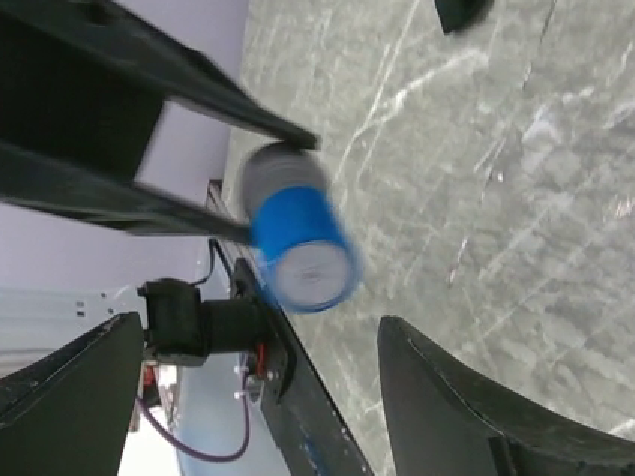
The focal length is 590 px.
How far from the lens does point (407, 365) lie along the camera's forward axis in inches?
4.43

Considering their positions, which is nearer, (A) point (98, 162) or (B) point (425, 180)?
(A) point (98, 162)

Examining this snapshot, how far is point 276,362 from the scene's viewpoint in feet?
2.03

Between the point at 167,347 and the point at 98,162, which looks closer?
the point at 98,162

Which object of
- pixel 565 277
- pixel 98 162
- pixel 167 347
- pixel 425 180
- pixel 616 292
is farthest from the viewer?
pixel 167 347

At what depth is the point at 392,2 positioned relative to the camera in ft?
1.44

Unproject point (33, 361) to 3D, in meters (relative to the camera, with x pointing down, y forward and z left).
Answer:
(0.111, 0.510, 0.255)

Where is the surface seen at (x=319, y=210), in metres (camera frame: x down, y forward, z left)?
(-0.008, 0.172, 0.000)

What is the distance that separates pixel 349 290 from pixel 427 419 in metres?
0.07

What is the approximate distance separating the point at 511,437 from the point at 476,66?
314 mm

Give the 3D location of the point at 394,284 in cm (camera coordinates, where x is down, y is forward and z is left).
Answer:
(3.4, 43.4, -5.5)

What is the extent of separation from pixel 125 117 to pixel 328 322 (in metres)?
0.34

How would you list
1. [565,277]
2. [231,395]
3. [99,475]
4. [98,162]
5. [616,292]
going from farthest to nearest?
1. [231,395]
2. [565,277]
3. [616,292]
4. [98,162]
5. [99,475]

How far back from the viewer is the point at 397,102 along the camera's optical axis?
43.2 cm

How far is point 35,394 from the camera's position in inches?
3.45

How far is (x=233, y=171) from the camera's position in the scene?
802 mm

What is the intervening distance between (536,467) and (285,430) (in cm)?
58.0

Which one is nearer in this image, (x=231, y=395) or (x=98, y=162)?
(x=98, y=162)

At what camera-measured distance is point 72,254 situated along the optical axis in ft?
2.82

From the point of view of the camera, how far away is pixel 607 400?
0.27 metres

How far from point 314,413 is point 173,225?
15.53 inches

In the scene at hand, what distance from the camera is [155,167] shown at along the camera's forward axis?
2.821ft

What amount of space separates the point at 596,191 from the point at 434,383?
21.7cm
